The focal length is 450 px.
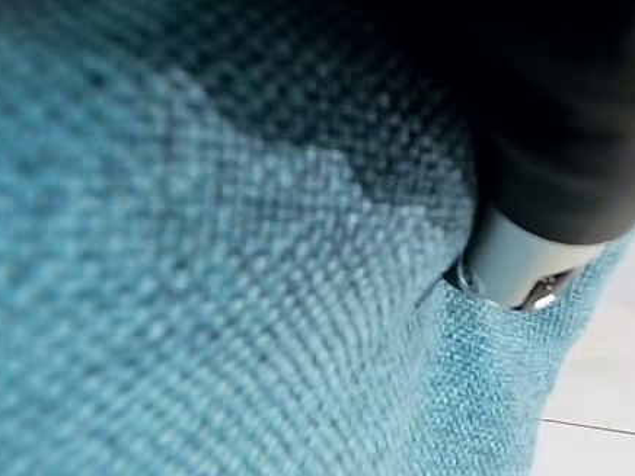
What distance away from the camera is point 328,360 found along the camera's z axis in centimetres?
8.0

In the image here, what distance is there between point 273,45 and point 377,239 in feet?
0.106

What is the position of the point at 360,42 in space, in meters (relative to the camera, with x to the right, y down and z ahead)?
(0.007, -0.029, 0.069)

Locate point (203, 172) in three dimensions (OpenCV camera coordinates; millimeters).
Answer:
(-14, -8, 60)

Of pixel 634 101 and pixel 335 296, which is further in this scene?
pixel 335 296

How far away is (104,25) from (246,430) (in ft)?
0.197

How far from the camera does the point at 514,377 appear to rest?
0.116 metres

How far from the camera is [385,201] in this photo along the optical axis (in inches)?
2.85

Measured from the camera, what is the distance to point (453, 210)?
0.079 meters

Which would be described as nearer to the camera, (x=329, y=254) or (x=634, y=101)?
(x=634, y=101)

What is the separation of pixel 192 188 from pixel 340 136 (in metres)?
0.022

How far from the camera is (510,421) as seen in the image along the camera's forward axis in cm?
11.9

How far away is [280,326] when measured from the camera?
0.071m

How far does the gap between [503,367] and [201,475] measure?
78 millimetres

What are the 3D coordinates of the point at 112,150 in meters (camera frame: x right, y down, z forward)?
(-0.023, -0.010, 0.055)

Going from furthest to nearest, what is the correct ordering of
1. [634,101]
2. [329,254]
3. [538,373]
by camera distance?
[538,373] > [329,254] > [634,101]

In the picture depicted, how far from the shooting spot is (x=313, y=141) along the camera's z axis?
0.215 feet

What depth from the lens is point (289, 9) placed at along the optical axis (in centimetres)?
6.7

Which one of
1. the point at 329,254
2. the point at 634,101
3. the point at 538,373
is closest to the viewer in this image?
the point at 634,101

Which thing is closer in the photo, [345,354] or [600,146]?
[600,146]

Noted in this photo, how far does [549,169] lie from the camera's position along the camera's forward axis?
0.219ft
